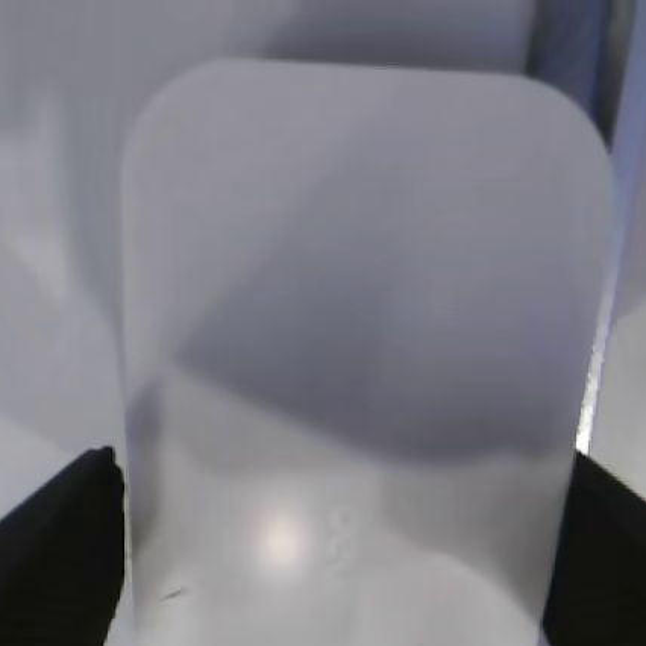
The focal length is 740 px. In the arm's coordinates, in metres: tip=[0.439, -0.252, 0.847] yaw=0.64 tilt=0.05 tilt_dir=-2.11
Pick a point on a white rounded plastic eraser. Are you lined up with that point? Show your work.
White rounded plastic eraser: pixel (357, 381)
Spot straight below the gripper: (322, 492)
Error right in the picture ≈ 0.005 m
Error up in the picture ≈ 0.027 m
Picture right, in the arm's axes = (cos(yaw), sin(yaw)) = (cos(0.64), sin(0.64)) = (0.802, 0.597)
Picture up, in the arm's axes = (-sin(yaw), cos(yaw)) = (-0.597, 0.802)
Move = error right × picture right + error up × picture up = 0.005 × (0.802, 0.597) + 0.027 × (-0.597, 0.802) = (-0.012, 0.025) m
Target = tip + move = (0.439, -0.252) + (-0.012, 0.025) = (0.427, -0.227) m
Distance to move = √((-0.012)² + 0.025²) = 0.028 m
Lined up (within 0.02 m)? 0.028 ≥ 0.02, so no
